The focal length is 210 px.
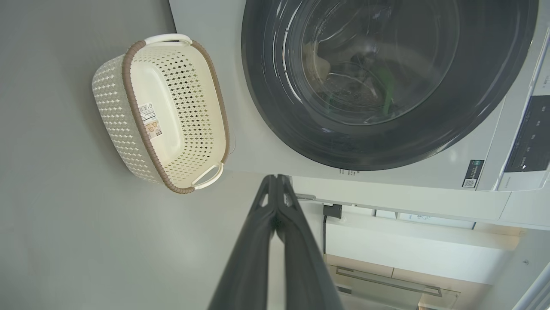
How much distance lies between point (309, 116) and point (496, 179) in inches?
16.17

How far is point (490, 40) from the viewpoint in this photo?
311 millimetres

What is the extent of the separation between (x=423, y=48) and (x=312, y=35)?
0.680ft

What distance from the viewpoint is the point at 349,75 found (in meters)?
0.440

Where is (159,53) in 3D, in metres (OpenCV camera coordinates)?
(-0.226, -0.188, 0.399)

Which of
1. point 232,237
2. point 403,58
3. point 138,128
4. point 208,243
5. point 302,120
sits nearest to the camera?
point 138,128

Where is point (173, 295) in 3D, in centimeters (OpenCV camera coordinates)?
(-27.8, 39.5, 55.8)

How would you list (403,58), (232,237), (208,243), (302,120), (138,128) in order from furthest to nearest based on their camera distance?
(232,237) > (208,243) > (302,120) > (403,58) > (138,128)

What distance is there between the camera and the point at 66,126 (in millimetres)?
344

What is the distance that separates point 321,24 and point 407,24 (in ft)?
0.515

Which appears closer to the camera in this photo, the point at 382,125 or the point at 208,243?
the point at 382,125

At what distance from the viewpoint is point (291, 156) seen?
0.524m

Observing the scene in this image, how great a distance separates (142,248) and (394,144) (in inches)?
23.58

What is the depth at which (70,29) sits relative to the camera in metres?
0.346

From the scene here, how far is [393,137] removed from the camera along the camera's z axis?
0.413 meters

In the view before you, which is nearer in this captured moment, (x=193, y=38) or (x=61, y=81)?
(x=61, y=81)

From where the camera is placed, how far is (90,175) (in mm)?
379

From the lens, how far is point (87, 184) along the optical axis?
0.374m

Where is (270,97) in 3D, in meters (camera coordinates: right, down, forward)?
(-0.012, -0.114, 0.454)

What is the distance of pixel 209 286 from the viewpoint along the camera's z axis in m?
0.701

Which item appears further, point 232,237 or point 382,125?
point 232,237

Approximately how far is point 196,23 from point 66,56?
0.253m

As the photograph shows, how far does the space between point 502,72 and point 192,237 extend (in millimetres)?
794
